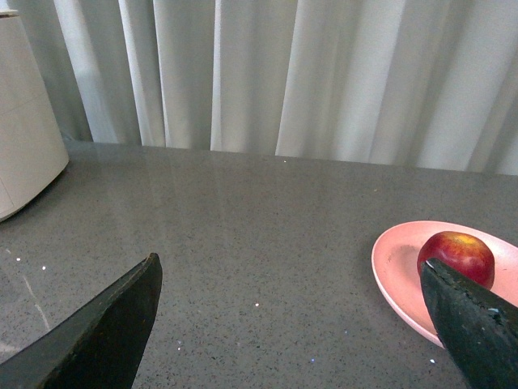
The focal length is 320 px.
The approach depth from the fingertips to the apple is about 20.7 cm.
The gap from the gripper tips to the plate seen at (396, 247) is around 41.1 cm.
The TCP must translate sideways to align with the apple, by 22.2 cm right.
